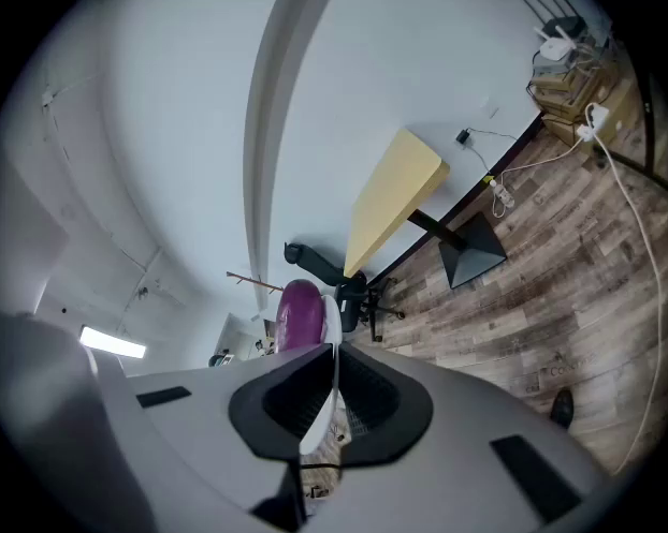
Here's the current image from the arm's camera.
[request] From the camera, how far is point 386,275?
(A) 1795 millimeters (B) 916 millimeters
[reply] (A)
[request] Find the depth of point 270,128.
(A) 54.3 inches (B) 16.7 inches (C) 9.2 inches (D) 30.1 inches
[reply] (D)
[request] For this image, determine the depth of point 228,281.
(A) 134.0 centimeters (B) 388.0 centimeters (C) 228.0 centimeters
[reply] (C)
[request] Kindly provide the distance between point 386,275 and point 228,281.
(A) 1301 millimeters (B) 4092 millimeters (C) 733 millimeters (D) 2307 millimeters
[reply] (D)
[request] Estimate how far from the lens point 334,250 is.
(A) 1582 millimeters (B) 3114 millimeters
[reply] (A)
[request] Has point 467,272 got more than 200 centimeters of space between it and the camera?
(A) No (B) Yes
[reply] (A)
